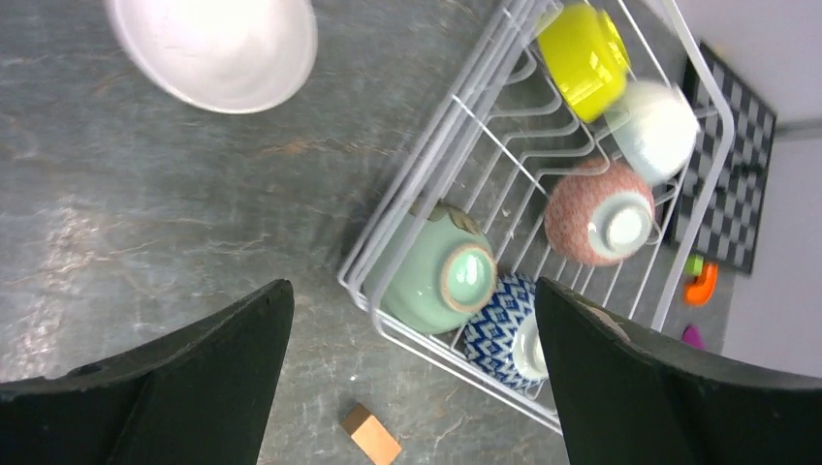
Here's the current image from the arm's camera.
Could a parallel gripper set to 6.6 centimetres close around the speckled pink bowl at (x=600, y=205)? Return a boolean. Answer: false
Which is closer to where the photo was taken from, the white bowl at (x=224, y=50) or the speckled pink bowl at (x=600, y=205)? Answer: Pretty sure it's the white bowl.
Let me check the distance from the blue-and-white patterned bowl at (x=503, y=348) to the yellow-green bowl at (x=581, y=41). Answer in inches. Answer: It comes to 11 inches.
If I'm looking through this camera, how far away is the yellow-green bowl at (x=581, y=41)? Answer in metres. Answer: The yellow-green bowl at (x=581, y=41) sits about 0.36 metres away.
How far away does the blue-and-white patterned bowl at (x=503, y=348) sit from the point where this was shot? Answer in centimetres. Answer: I'd estimate 37 centimetres.
